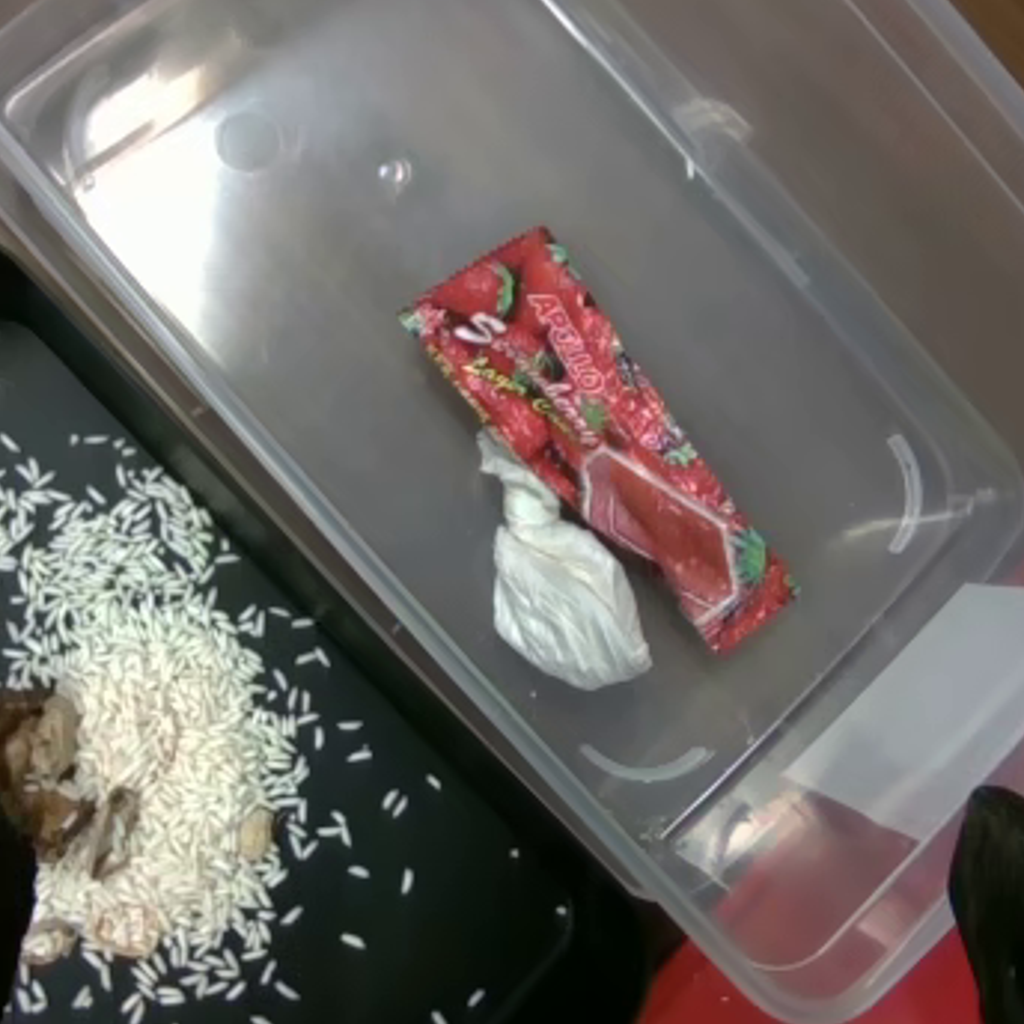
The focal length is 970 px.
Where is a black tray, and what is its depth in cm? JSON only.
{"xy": [513, 921], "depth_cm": 27.7}
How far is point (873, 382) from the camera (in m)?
0.319
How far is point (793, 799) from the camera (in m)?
0.278
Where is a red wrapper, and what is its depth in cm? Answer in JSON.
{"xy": [513, 328], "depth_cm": 28.0}
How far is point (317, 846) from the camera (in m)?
0.269
